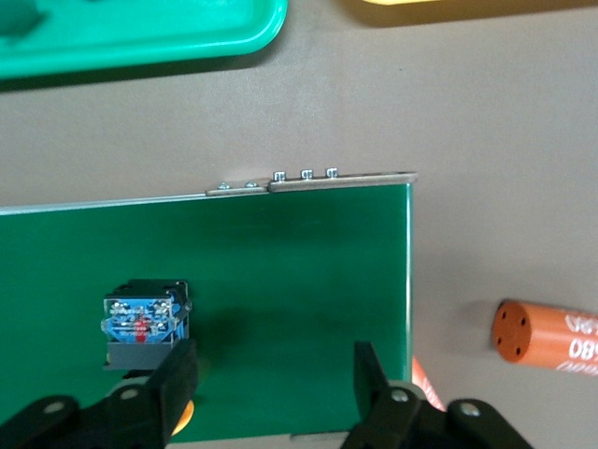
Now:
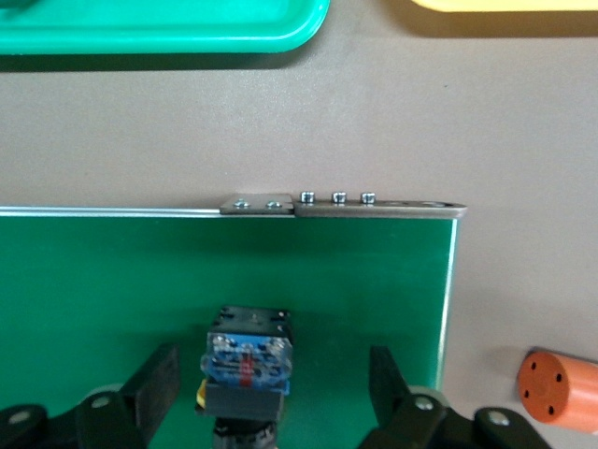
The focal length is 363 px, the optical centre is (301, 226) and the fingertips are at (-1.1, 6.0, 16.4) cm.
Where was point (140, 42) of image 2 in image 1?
[127, 56]
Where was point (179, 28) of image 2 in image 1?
[160, 40]
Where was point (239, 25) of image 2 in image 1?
[212, 32]
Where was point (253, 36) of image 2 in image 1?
[224, 41]
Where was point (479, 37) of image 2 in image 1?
[426, 23]
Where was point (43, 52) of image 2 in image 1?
[44, 72]
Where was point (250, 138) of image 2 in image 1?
[231, 132]
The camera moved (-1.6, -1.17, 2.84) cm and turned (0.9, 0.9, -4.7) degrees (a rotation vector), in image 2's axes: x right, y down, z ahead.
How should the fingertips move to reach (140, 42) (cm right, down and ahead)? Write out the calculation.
Same point in image 1: (127, 56)
Lens distortion: small
Corrected for the turn = (127, 56) rotated by (-0.9, -0.9, 4.7) degrees = (136, 48)
Disparity in y = 48 - 42 = 6 px, too small to triangulate
Depth ≈ 18.8 cm
Right of the camera = (x - centre x) * depth / focal length = (140 - 301) * 18.8 / 363 = -8.3 cm
Down from the camera = (y - centre y) * depth / focal length = (42 - 226) * 18.8 / 363 = -9.5 cm
From the fingertips = (right, down, depth) - fingertips = (-8.3, -9.5, 18.8) - (-1.1, 6.0, 16.4) = (-7.2, -15.5, 2.4) cm
Would closing now pinch that exact spot? no
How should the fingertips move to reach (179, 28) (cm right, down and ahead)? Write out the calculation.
Same point in image 1: (160, 40)
Lens distortion: small
Corrected for the turn = (160, 40) rotated by (-0.9, -0.9, 4.7) degrees = (170, 35)
Disparity in x = 170 - 179 = -9 px, too small to triangulate
Depth ≈ 19.8 cm
Right of the camera = (x - centre x) * depth / focal length = (179 - 301) * 19.8 / 363 = -6.7 cm
Down from the camera = (y - centre y) * depth / focal length = (28 - 226) * 19.8 / 363 = -10.8 cm
From the fingertips = (right, down, depth) - fingertips = (-6.7, -10.8, 19.8) - (-1.1, 6.0, 16.4) = (-5.6, -16.8, 3.4) cm
Would closing now pinch that exact spot? no
